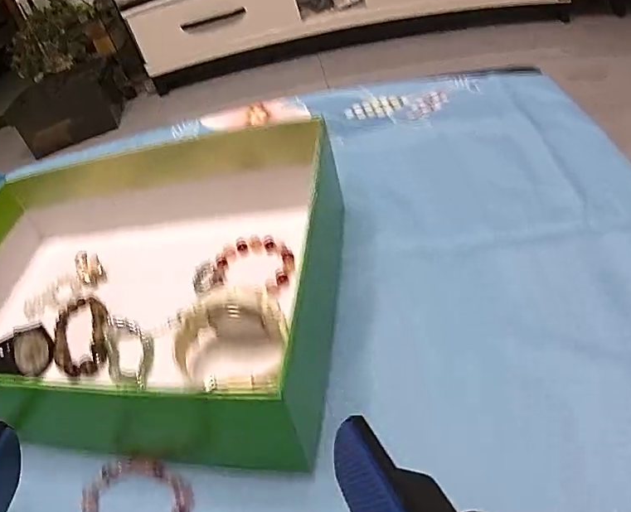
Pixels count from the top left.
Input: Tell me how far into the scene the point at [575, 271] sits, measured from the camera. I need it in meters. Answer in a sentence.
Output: The distance between the lens and the point at [575, 271] is 0.28 meters.
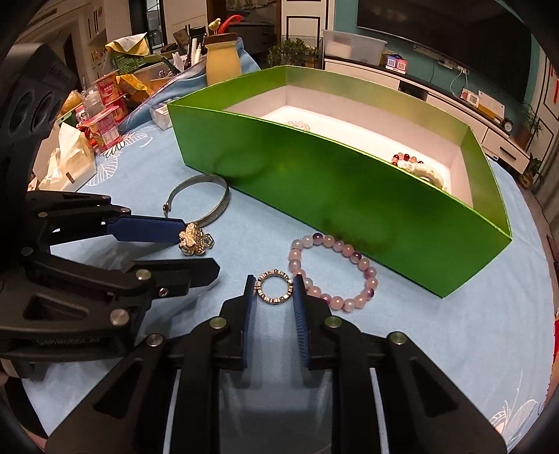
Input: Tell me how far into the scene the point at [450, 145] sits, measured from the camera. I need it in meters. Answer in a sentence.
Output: The distance between the lens and the point at [450, 145] is 0.19 meters.
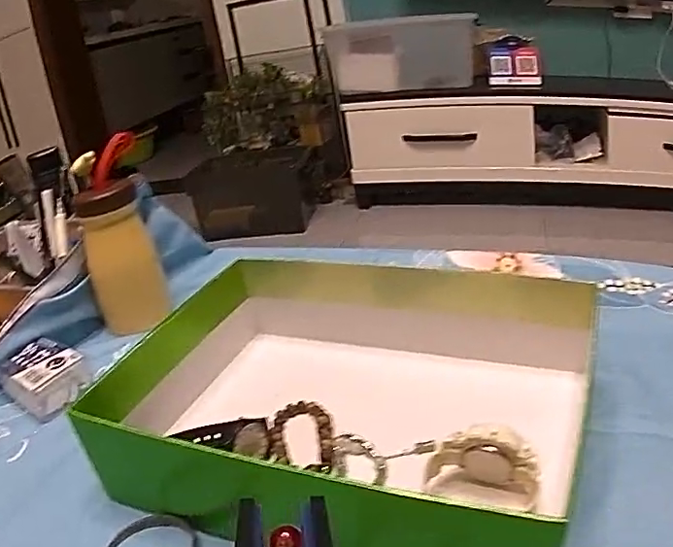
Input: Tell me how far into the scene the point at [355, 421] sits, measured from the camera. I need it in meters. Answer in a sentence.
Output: The distance between the lens and the point at [355, 421] is 0.38 meters.
